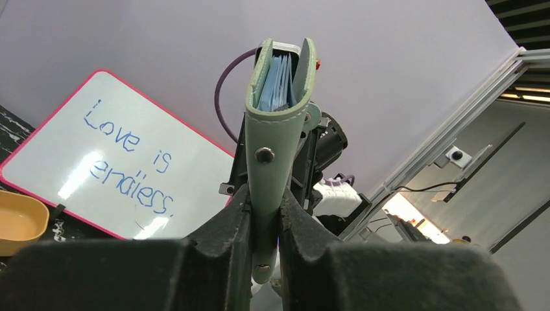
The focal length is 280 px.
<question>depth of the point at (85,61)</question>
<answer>69.5 cm</answer>
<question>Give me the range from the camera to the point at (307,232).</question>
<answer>8.5 cm</answer>
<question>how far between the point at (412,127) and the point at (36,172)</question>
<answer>87.9 cm</answer>
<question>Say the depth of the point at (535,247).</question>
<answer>231.7 cm</answer>
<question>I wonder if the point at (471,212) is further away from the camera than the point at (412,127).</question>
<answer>yes</answer>
